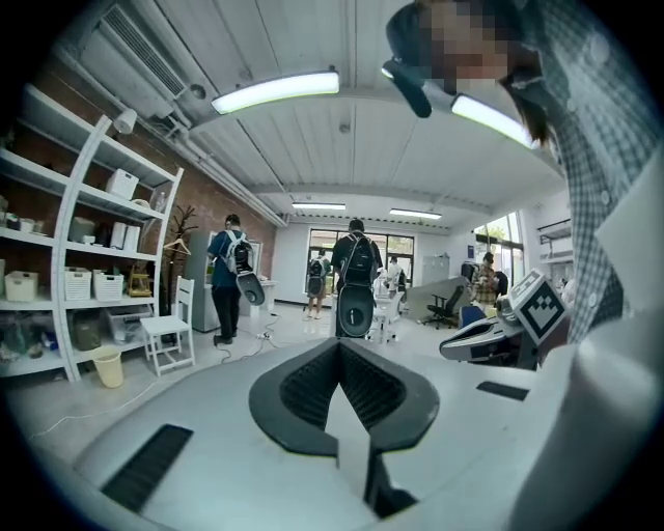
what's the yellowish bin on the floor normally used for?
Holding trash.

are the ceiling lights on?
Yes, they're lit.

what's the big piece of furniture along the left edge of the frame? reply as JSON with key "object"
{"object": "white shelving unit"}

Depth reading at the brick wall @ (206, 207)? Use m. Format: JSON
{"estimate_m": 2.14}

